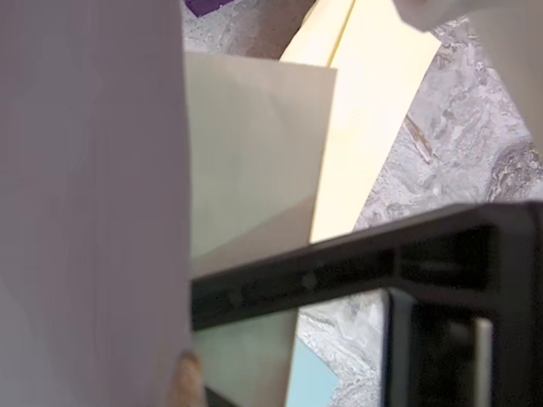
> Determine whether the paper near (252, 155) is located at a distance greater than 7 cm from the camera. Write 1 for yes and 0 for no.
1
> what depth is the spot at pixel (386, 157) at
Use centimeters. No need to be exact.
41 cm
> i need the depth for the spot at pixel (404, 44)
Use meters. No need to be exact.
0.42 m
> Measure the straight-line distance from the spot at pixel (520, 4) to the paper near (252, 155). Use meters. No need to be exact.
0.06 m
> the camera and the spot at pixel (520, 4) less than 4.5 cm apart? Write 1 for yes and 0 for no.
0
